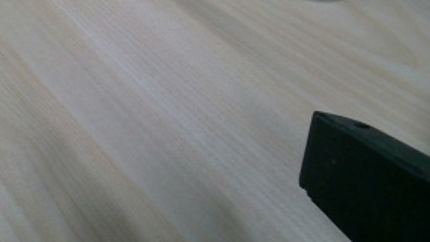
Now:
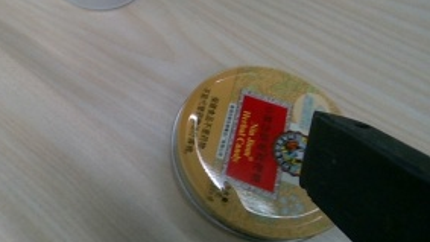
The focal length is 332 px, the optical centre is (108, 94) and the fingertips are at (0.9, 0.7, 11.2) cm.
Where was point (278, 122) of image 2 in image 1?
out of view
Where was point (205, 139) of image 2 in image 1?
out of view
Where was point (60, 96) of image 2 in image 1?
[284, 88]
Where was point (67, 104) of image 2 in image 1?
[294, 98]
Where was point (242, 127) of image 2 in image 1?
out of view
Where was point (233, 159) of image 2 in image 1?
out of view
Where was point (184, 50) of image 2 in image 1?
[429, 56]
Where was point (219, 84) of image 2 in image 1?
out of view
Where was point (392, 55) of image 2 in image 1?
out of view
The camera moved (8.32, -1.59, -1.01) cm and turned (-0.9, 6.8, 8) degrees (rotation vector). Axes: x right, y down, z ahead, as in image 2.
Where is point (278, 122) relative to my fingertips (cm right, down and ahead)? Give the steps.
Match in image 1: out of view, so can't triangulate
Depth ≈ 13.1 cm
Right of the camera = (x - centre x) * depth / focal length = (278 - 108) * 13.1 / 332 = 6.7 cm
Down from the camera = (y - centre y) * depth / focal length = (122 - 94) * 13.1 / 332 = 1.1 cm
Offset = (right, down, depth) - fingertips = (6.7, 1.1, 13.1) - (0.9, 0.7, 11.2) = (5.8, 0.4, 1.9) cm
Between the fingers? no
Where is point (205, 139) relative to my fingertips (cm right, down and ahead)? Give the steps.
Match in image 1: out of view, so can't triangulate
Depth ≈ 12.9 cm
Right of the camera = (x - centre x) * depth / focal length = (205 - 108) * 12.9 / 332 = 3.8 cm
Down from the camera = (y - centre y) * depth / focal length = (139 - 94) * 12.9 / 332 = 1.7 cm
Offset = (right, down, depth) - fingertips = (3.8, 1.7, 12.9) - (0.9, 0.7, 11.2) = (2.9, 1.0, 1.7) cm
Between the fingers? maybe
